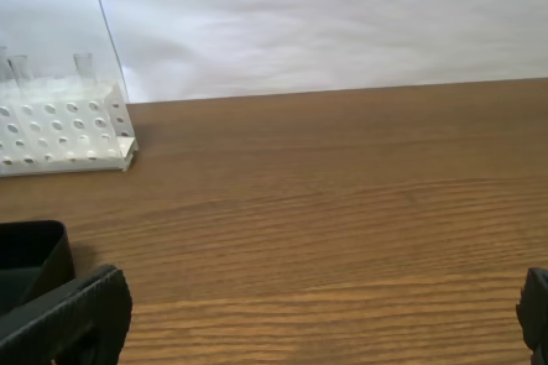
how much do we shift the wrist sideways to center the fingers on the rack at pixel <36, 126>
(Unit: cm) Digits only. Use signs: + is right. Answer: -32.2
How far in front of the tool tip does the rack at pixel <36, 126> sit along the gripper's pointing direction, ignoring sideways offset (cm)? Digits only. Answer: 28.5
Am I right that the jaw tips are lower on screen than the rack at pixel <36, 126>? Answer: yes
